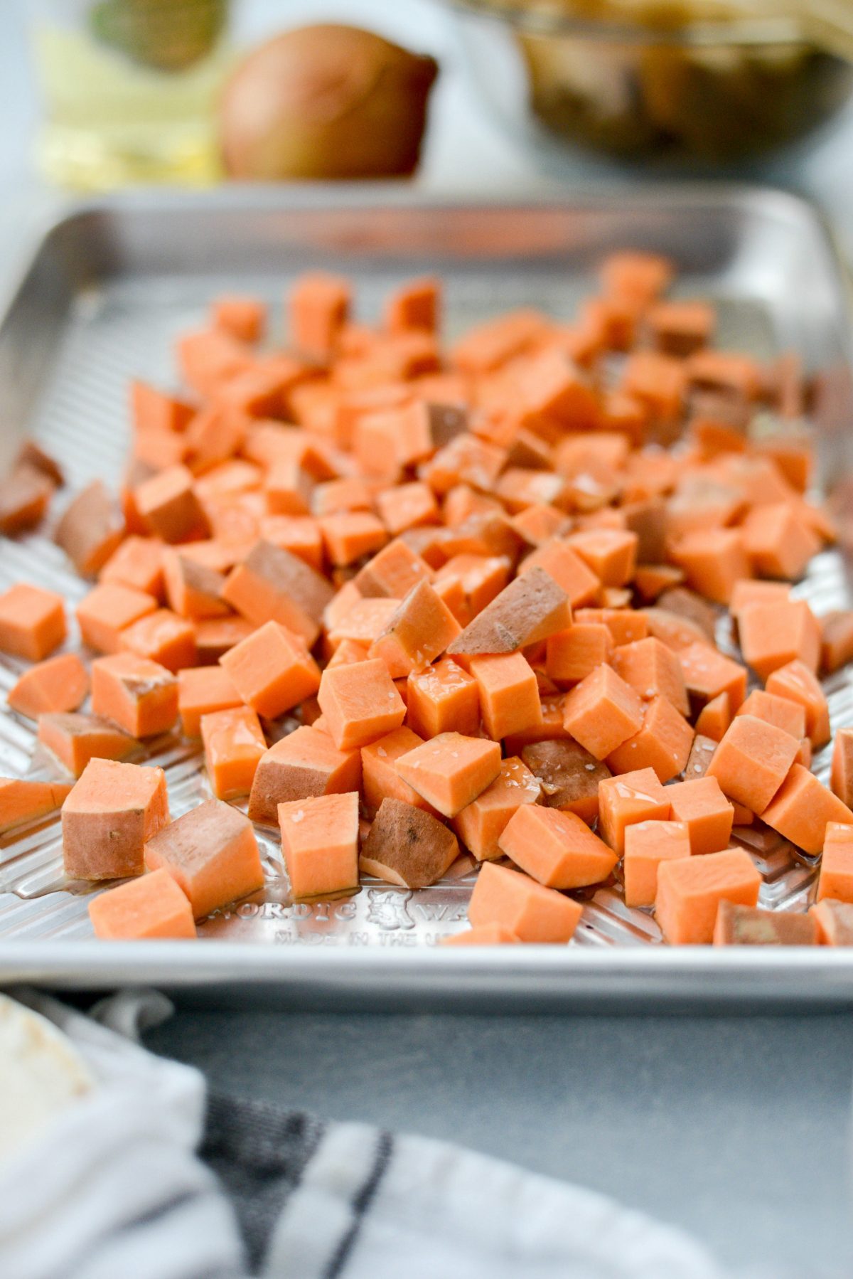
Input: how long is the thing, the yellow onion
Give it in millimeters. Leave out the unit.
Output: 74
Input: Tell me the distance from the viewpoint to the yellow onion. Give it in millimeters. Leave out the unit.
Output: 598
